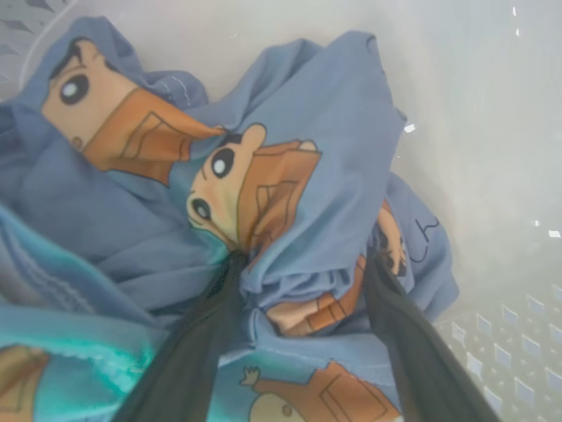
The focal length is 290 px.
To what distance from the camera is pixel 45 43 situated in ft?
0.445

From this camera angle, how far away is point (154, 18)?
0.514 ft

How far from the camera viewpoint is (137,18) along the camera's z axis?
152mm

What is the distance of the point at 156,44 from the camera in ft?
0.533

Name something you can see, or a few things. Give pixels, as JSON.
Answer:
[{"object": "clothes", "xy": [301, 175]}]
